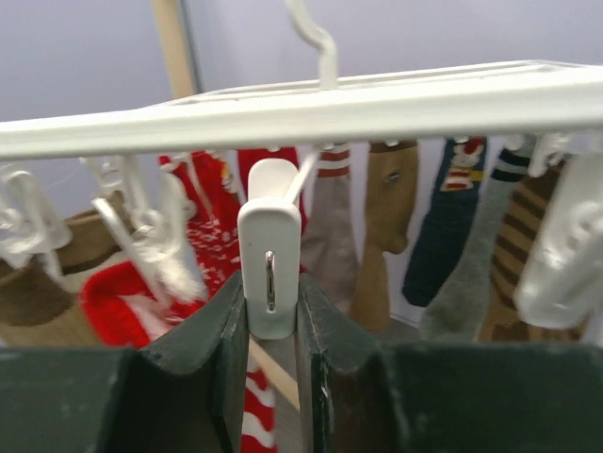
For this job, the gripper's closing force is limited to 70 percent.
**Question:** Say which is more distant from the camera: the spot at pixel 181,348 or the white peg at 270,235.
**Answer:** I think the white peg at 270,235.

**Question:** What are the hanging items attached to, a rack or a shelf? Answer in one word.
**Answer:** Rack

**Question:** Along the viewing direction, how far away is the spot at pixel 47,31?
**Answer:** I'd estimate 58.9 centimetres.

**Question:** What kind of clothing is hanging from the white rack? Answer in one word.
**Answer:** Socks

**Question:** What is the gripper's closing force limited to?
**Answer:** The gripper's closing force is limited to 70 percent.

**Question:** Of the spot at pixel 134,70 and the spot at pixel 394,26, which lies nearer to the camera?
**Answer:** Looks like the spot at pixel 394,26.

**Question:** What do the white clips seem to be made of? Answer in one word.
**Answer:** Plastic

